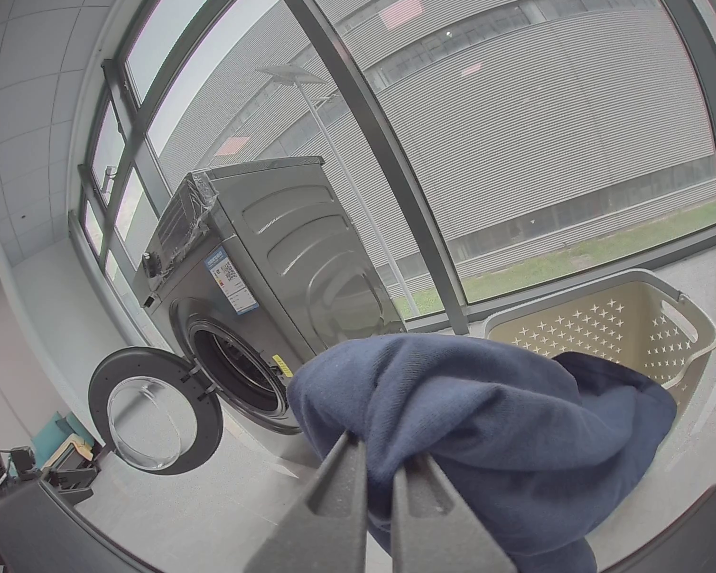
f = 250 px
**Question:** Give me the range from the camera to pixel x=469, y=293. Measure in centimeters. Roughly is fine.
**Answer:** I'd estimate 107 centimeters.

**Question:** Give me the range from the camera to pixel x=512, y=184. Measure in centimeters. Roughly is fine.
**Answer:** I'd estimate 80 centimeters.

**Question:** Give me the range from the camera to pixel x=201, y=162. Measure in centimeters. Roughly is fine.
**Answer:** I'd estimate 128 centimeters.

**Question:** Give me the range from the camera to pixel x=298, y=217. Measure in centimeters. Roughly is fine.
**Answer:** I'd estimate 50 centimeters.

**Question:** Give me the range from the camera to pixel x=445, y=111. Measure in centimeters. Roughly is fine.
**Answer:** I'd estimate 77 centimeters.

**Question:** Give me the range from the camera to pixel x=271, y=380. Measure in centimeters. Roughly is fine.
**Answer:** I'd estimate 49 centimeters.

